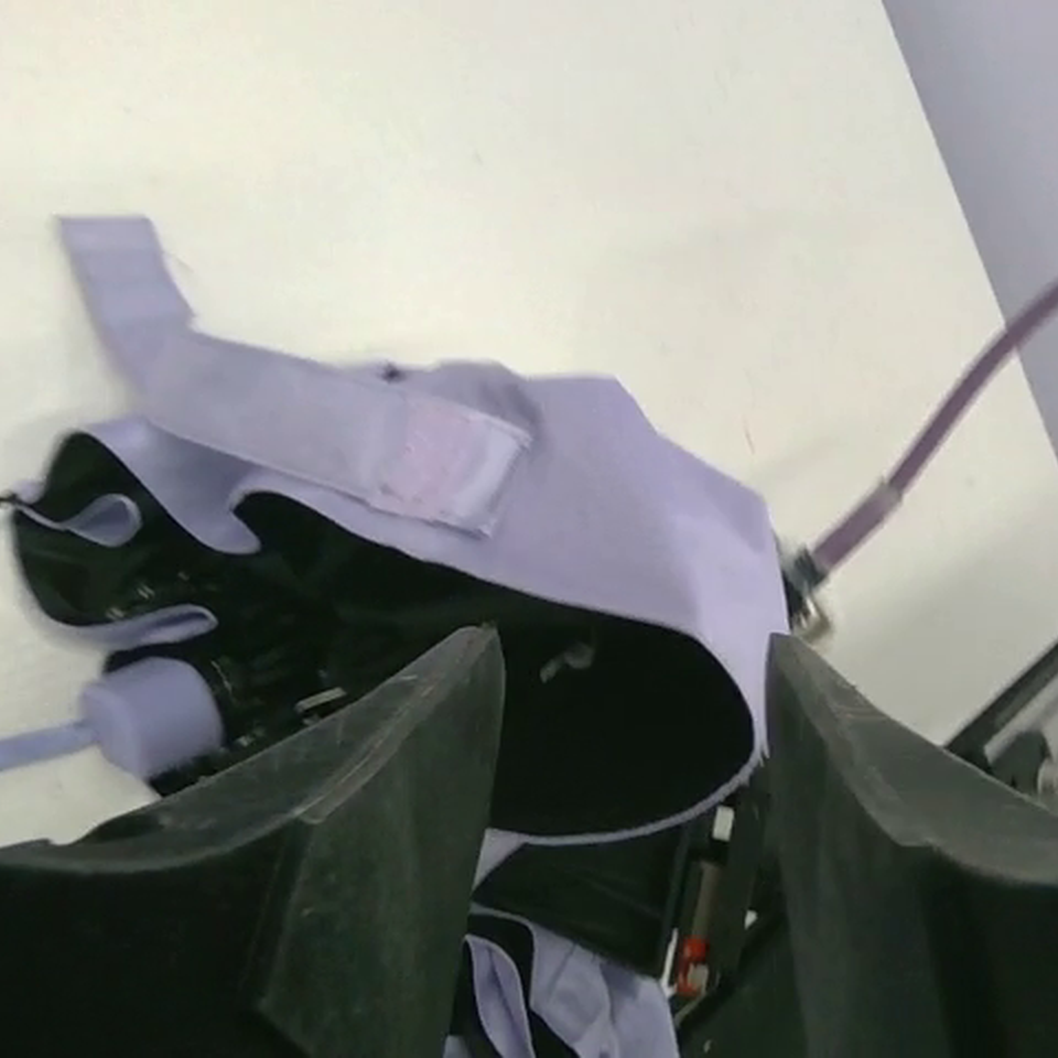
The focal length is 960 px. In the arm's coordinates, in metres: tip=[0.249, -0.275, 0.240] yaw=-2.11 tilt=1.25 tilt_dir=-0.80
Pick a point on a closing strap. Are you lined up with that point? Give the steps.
Closing strap: at (325, 424)
Going straight down, the gripper lands at: (242, 732)
Error right in the picture ~ -0.017 m, after correcting for the viewing angle (in raw pixels, the point is right of the landing spot)
Error up in the picture ~ 0.073 m
Picture right, in the arm's axes = (cos(yaw), sin(yaw)) = (cos(-2.11), sin(-2.11)) = (-0.513, -0.858)
Picture up, in the arm's axes = (-sin(yaw), cos(yaw)) = (0.858, -0.513)
Move = error right * picture right + error up * picture up = -0.017 * (-0.513, -0.858) + 0.073 * (0.858, -0.513) = (0.071, -0.023) m
New position = tip + move = (0.249, -0.275) + (0.071, -0.023) = (0.320, -0.298) m
Distance to move = sqrt(0.071**2 + (-0.023)**2) = 0.075 m
Lined up (within 0.02 m)? 0.075 >= 0.02, so no
